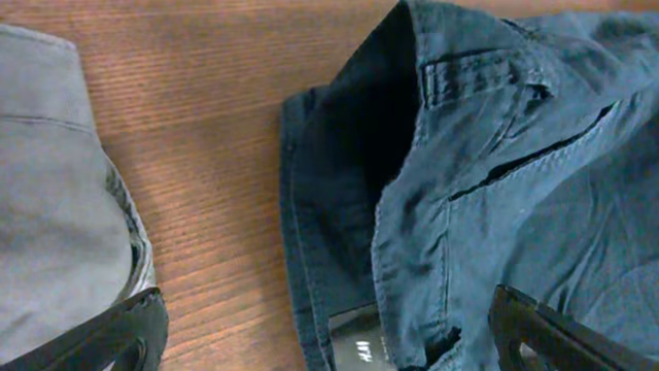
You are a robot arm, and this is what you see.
What forward advance puts the fingertips level with the grey garment at (76, 257)?
a. 1.4 centimetres
b. 0.9 centimetres
c. 2.1 centimetres
d. 3.3 centimetres

d. 3.3 centimetres

Is the grey garment at (76, 257) left or right of the robot hand?
a. right
b. left

b. left

